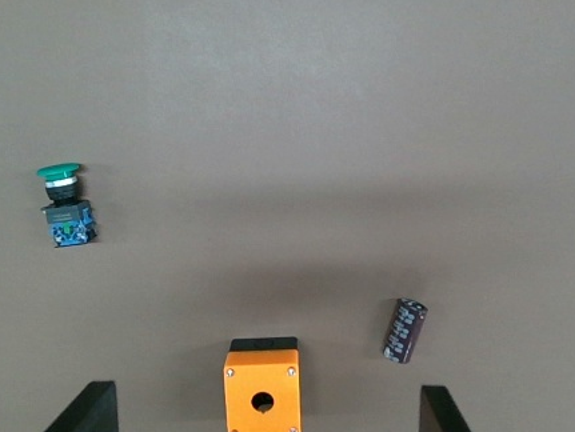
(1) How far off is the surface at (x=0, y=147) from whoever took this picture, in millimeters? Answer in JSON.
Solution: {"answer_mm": 520}
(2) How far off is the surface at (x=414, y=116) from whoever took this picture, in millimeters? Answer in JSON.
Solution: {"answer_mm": 509}
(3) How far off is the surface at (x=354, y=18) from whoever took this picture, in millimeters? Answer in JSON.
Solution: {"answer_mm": 491}
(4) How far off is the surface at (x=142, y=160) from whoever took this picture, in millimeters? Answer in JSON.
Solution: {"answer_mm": 521}
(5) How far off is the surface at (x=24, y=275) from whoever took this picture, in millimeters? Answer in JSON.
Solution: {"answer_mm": 547}
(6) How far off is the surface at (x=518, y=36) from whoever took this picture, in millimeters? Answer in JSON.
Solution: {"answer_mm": 492}
